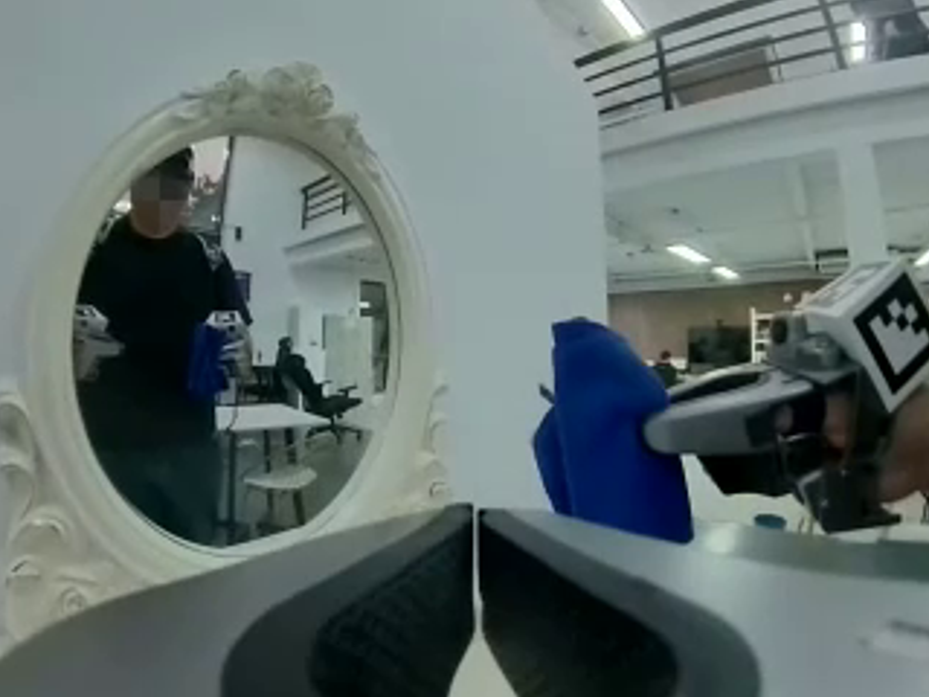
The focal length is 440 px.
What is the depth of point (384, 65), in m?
0.719
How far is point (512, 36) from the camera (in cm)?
106.3
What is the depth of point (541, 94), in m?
1.146
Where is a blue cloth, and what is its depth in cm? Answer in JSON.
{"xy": [611, 434], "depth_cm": 24.4}
